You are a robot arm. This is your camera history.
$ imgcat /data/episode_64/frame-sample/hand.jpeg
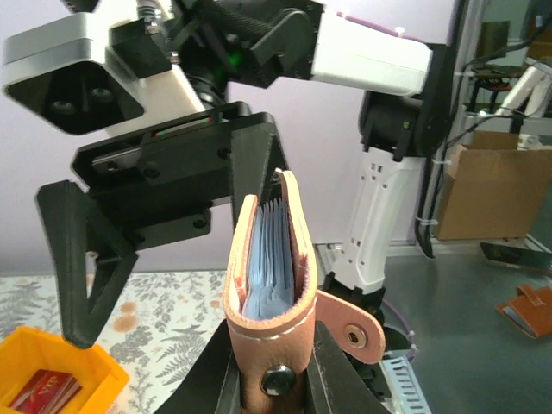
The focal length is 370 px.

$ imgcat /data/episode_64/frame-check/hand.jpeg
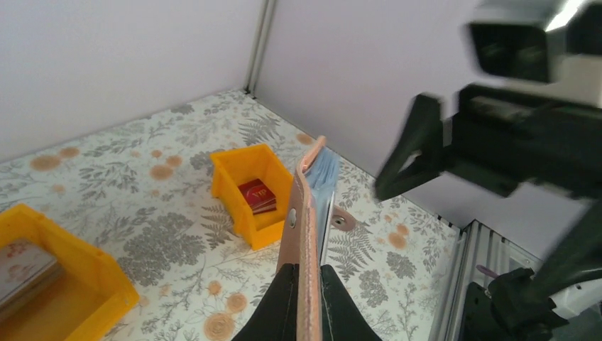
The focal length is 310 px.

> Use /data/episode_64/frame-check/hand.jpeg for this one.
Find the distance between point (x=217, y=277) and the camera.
Roughly 18.1 inches from the viewpoint.
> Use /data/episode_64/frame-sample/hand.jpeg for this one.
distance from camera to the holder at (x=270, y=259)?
3.5 inches or so.
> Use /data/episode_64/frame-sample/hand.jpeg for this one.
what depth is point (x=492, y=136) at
Roughly 32.8 inches from the viewpoint.
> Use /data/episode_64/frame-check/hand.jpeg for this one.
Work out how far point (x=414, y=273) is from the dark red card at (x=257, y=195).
The distance is about 13.1 inches.
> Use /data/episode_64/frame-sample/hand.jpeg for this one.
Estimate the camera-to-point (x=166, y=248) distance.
Estimated at 33.2 inches.
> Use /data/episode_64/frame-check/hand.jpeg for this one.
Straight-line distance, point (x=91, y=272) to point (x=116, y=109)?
That's roughly 14.3 inches.
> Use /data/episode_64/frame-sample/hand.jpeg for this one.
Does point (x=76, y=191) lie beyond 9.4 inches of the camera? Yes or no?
No.
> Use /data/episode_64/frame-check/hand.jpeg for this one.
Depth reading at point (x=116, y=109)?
24.1 inches or so.
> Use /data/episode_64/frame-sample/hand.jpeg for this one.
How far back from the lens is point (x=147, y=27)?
Looks like 5.6 inches.
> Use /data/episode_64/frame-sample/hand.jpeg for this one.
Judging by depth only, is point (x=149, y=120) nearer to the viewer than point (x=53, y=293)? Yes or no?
Yes.
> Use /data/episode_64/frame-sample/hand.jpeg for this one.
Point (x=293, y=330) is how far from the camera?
Looks like 2.5 inches.
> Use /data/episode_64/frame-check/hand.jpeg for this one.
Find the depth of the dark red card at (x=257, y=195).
About 22.9 inches.
